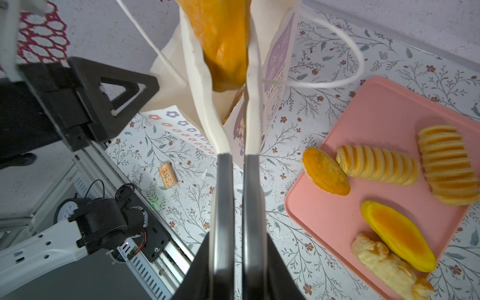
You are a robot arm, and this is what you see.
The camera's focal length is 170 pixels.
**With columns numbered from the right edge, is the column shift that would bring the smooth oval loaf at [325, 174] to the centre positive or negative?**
positive

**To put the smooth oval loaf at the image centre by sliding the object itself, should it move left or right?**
left

